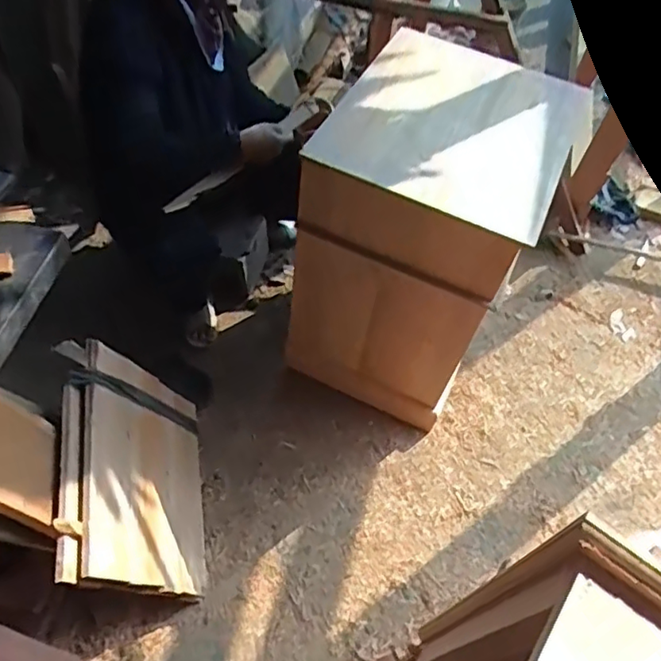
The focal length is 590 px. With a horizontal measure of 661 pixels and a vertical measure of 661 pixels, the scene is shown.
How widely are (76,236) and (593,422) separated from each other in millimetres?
1754

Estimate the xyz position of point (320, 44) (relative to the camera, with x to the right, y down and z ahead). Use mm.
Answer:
(-39, -1110, 2313)

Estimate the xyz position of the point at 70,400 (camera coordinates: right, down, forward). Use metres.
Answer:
(-0.516, 0.138, 1.179)

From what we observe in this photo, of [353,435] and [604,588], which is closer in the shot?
[604,588]

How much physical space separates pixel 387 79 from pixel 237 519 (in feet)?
3.456

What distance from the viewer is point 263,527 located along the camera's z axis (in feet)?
4.697

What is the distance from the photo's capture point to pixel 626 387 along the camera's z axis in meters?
1.730

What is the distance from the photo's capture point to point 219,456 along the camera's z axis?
154.1 cm

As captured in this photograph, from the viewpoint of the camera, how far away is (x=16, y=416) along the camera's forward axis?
1.105 m

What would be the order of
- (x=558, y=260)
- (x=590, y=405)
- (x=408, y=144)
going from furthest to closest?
1. (x=558, y=260)
2. (x=590, y=405)
3. (x=408, y=144)

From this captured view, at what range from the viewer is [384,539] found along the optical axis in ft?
4.645

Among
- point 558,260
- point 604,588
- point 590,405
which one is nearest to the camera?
point 604,588

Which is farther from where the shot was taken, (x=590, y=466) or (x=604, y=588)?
(x=590, y=466)

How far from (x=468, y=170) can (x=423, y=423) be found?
71.3 centimetres

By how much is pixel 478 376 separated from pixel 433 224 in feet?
2.377

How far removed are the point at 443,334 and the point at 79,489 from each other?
2.632 feet

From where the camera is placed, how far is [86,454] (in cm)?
112.1

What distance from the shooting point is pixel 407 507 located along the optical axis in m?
1.462

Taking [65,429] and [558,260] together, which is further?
[558,260]

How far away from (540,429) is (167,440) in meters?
0.968

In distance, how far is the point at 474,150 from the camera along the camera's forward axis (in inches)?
42.00

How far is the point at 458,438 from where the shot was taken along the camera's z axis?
5.126ft

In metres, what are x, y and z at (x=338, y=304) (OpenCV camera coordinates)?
(0.018, -0.062, 1.420)
